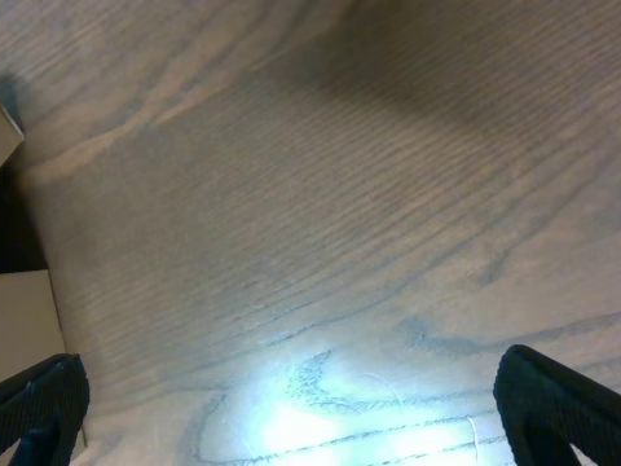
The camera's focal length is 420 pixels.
<question>Tell me the distance from the viewpoint to the spot at (113,373). Use inches. Number only.</question>
<answer>11.3</answer>
<question>i need the depth for the spot at (117,391)
Use inches. Number only.</question>
<answer>11.3</answer>
<question>Which has more distance from the camera: the spot at (321,438) or the spot at (571,443)?</question>
<answer>spot at (321,438)</answer>
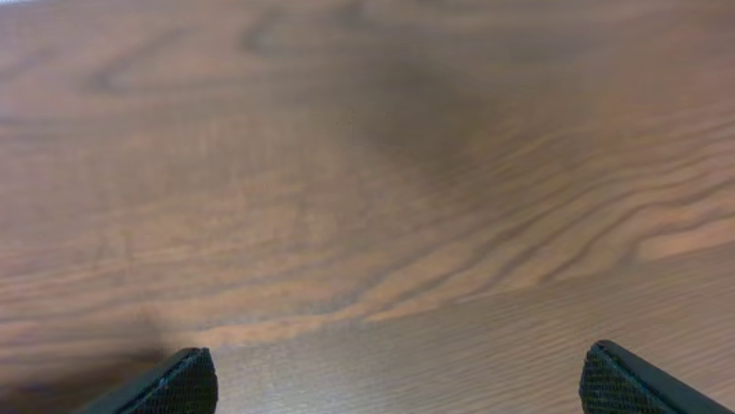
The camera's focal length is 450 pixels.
<question>Tell me the distance from the viewpoint to the spot at (651,121). Use inches. Number only.</question>
<answer>14.8</answer>
<question>i need the depth for the spot at (184,139)
Use inches. Number only.</question>
<answer>15.2</answer>
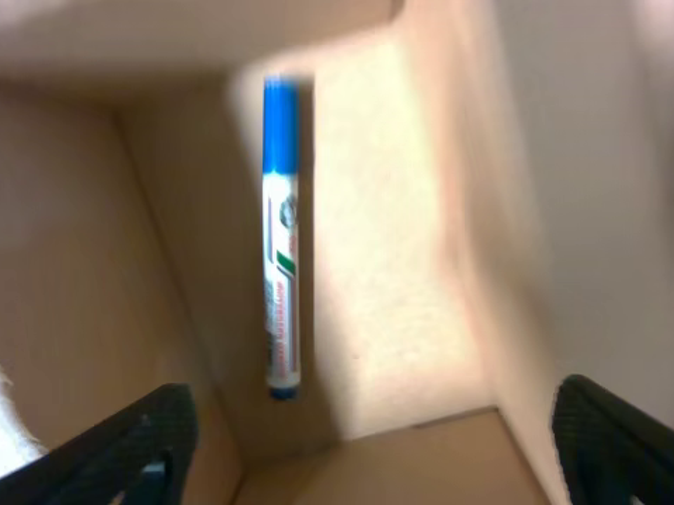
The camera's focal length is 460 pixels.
<question>Tell me the distance from the viewpoint to the spot at (659,84). Use inches. Number only.</question>
<answer>7.0</answer>
<question>i need the depth for the spot at (281,23)
Use inches. Number only.</question>
<answer>6.4</answer>
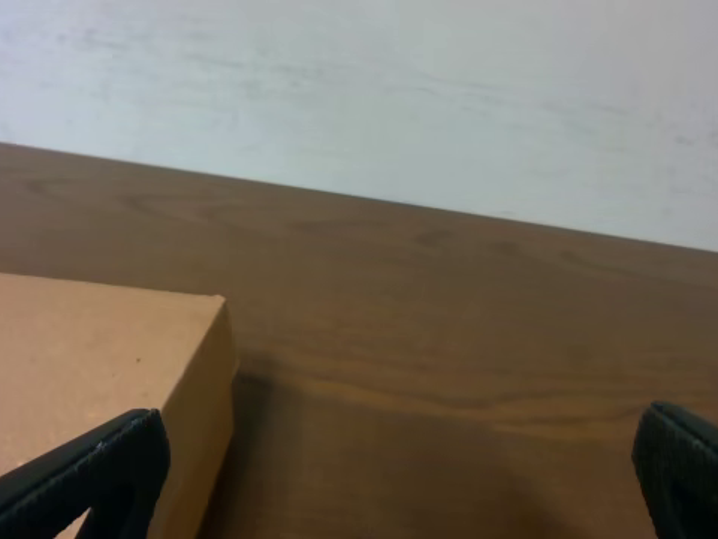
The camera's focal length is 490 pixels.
<question>Tell me the distance from the viewpoint to the spot at (62,282). Use inches. Number only.</question>
<answer>9.8</answer>
<question>i need the depth for the spot at (238,111)
Use inches. Number only.</question>
<answer>23.2</answer>
